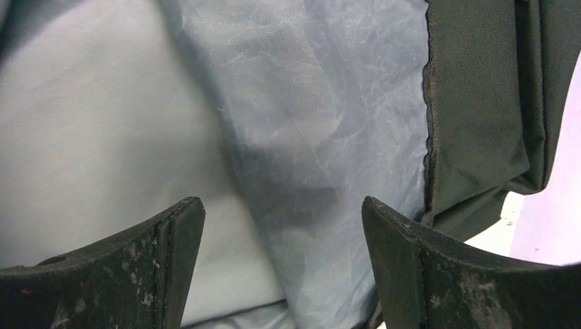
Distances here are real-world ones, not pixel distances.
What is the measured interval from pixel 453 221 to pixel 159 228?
22.5 cm

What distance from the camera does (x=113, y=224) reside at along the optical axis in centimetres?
15.8

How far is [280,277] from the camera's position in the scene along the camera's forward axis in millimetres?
187

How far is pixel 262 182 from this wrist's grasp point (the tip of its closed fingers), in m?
0.015

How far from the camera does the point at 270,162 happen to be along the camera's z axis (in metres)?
0.148

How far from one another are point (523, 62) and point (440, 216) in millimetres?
122

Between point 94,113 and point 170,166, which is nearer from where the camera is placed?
point 94,113

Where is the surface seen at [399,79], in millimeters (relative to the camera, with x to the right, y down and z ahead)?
(64, -52, 175)

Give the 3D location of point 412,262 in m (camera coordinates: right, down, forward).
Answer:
(0.035, 0.028, 0.086)

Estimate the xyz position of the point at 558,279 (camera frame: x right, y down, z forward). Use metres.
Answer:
(0.038, 0.016, 0.042)

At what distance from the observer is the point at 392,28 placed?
0.157m

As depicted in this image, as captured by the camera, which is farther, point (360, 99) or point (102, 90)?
point (360, 99)

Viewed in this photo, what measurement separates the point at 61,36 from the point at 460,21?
20.5 centimetres

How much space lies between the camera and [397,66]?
0.559ft

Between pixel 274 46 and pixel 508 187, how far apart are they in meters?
0.226

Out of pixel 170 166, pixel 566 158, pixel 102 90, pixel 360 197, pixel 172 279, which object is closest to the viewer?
pixel 172 279

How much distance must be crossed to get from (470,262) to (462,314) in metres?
0.011

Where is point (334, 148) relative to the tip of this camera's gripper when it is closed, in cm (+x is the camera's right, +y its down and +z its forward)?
(2.8, -2.9, 1.4)

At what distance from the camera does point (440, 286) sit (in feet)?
0.228

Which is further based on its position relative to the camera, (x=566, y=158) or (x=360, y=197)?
(x=566, y=158)

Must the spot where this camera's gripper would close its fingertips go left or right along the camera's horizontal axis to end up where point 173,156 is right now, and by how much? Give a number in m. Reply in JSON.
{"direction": "left", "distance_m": 0.057}

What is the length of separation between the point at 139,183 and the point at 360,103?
0.126 metres

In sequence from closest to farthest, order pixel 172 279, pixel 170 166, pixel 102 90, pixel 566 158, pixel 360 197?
1. pixel 172 279
2. pixel 102 90
3. pixel 170 166
4. pixel 360 197
5. pixel 566 158

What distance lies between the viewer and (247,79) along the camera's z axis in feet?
0.421

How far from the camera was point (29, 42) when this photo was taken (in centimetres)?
11.5

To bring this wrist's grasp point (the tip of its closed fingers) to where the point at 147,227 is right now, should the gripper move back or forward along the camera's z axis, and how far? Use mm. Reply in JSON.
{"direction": "back", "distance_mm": 48}

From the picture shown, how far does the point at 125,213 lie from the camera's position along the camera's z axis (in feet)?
0.519
